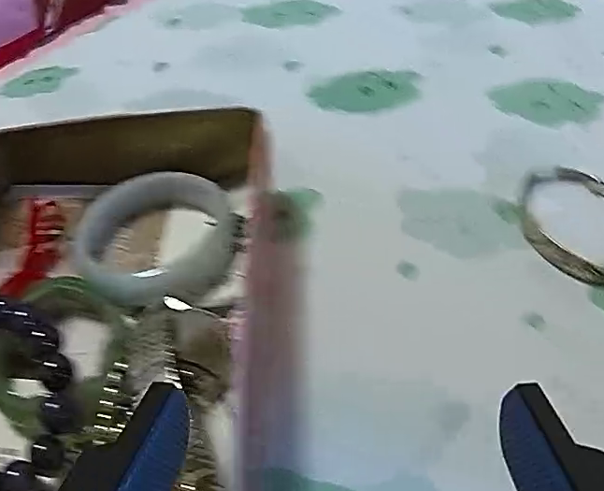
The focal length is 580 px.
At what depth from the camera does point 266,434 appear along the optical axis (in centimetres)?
18.4

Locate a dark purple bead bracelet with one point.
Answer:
(0, 403)

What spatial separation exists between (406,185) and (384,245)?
0.04m

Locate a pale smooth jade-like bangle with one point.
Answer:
(159, 244)

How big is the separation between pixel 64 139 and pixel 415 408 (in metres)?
0.20

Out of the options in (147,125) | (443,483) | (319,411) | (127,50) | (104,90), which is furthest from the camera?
(127,50)

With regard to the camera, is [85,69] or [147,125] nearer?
[147,125]

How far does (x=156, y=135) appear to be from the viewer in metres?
0.26

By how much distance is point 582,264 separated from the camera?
219 mm

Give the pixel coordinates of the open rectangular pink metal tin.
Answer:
[37, 310]

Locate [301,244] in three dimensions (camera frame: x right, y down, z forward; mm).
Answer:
(0, 0, 247)

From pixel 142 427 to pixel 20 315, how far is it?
11.3 centimetres

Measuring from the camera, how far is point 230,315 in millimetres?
216

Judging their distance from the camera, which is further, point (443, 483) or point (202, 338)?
point (202, 338)

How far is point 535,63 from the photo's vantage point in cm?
32.7

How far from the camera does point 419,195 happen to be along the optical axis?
26.1 centimetres

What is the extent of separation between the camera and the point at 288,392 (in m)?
0.20

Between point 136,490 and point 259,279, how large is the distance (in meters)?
0.11

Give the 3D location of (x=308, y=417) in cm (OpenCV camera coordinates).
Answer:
(0.2, 5.8, 18.8)

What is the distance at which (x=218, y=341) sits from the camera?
198 millimetres
